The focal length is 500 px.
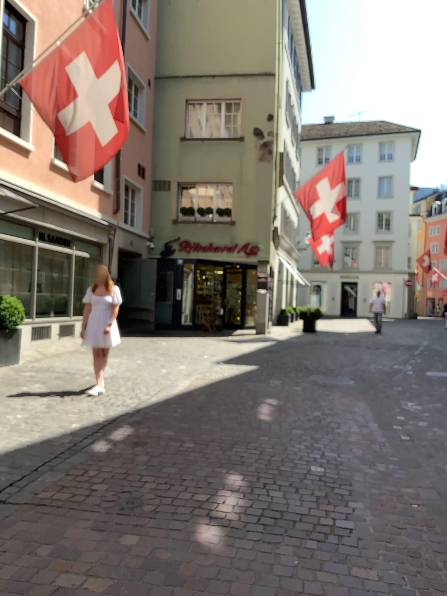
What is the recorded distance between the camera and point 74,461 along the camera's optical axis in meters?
3.91

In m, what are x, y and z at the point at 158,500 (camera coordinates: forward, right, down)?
(3.21, -0.43, 1.31)

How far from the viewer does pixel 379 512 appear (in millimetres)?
3201

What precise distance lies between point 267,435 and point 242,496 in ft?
4.76

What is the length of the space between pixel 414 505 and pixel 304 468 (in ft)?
2.84

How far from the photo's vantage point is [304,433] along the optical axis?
4.88 m

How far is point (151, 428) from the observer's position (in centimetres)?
484

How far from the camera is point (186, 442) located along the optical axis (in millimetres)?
4469

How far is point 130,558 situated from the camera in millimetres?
2498

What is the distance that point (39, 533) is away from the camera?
2.75 meters

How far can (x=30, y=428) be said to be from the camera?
15.3 ft

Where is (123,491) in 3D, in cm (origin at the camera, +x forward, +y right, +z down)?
(335, -68, 131)

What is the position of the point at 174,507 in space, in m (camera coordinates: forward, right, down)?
(3.11, -0.31, 1.32)

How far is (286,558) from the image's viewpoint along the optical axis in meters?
2.55
